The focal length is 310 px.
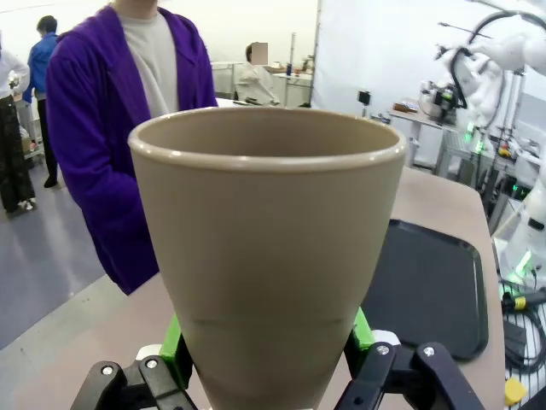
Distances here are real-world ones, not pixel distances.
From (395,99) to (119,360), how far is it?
3421 millimetres

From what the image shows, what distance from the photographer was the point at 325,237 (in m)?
0.062

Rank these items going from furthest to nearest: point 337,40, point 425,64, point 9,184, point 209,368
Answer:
point 337,40 > point 425,64 > point 9,184 > point 209,368

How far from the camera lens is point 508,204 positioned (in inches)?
69.86

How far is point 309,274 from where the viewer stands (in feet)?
0.217

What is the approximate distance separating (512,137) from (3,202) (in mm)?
4528

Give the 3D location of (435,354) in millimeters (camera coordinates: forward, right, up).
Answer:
(84, 54, -48)

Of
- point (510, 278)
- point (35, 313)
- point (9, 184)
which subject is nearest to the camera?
point (510, 278)

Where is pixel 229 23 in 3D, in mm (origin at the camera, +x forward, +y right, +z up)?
(4401, -676, 3013)

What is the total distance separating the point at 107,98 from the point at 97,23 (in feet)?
0.567

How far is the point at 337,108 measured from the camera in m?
3.345

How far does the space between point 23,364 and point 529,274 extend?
2146mm

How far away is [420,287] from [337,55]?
322.3 centimetres

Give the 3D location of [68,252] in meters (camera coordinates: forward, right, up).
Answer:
(1.822, -1.404, -0.305)

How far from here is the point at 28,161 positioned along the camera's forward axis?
3.122 metres

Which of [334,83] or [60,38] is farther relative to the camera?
[334,83]

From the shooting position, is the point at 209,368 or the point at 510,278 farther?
the point at 510,278

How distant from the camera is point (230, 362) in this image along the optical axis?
8.6 cm

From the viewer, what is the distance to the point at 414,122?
6.778 ft

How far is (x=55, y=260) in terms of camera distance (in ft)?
5.713

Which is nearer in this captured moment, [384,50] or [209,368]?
[209,368]

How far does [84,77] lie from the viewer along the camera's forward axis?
0.478 m

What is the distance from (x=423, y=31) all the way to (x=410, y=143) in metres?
1.593
